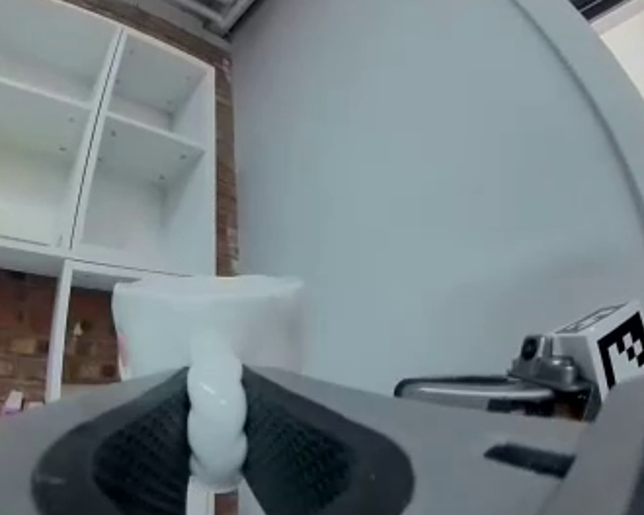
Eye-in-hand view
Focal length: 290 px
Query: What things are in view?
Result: A white cup with a twisted handle, dark gripper fingers, white shelves, a brick wall, a pale grey panel, a metal device and a black-and-white marker are in view.
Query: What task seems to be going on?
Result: Gripping a cup by its handle
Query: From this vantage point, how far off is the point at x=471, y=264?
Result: 0.724m
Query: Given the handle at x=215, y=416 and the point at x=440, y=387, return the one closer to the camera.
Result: the handle at x=215, y=416
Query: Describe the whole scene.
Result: A gripper with dark, textured fingers holds a white cup by its twisted handle. Behind it are empty-looking white shelves against a brick wall, next to a large pale grey surface. On the right are a metal device and a white block with a black-and-white marker.
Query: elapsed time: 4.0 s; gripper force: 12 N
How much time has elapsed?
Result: The elapsed time is 4.0 s.
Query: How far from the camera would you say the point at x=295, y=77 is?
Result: 1.118m
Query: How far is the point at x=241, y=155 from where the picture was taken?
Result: 1.249m
